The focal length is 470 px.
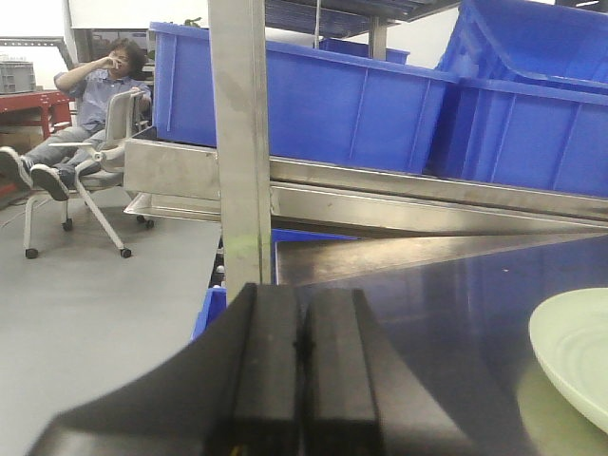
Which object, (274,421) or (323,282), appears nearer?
(274,421)

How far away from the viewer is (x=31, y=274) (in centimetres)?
232.5

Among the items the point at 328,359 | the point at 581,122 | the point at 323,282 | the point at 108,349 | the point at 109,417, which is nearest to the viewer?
the point at 109,417

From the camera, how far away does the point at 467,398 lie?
0.315 m

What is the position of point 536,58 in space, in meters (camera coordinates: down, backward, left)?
(-0.299, -0.953, -0.494)

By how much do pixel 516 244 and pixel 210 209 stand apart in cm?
40.3

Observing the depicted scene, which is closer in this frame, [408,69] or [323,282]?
[323,282]

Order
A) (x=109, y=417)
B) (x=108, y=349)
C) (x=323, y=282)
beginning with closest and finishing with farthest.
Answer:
1. (x=109, y=417)
2. (x=323, y=282)
3. (x=108, y=349)

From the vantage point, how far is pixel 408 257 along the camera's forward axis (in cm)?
55.5

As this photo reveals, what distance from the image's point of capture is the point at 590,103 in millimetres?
664

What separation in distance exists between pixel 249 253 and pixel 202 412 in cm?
54.7

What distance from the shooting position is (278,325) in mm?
95

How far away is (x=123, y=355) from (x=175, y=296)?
1.489 ft

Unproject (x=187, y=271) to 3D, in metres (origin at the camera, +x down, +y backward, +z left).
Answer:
(0.318, -2.328, 0.510)

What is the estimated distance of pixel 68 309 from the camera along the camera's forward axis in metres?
1.988

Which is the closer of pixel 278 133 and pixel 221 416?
pixel 221 416

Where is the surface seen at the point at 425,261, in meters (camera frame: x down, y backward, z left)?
(0.064, -0.547, -0.156)

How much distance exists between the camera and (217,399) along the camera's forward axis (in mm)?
69

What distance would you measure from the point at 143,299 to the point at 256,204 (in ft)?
5.373

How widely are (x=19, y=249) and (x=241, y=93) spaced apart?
2.577 metres

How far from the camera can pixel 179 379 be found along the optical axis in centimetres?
7.4

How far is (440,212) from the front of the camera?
63.1cm

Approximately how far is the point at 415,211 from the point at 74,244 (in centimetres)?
251.9
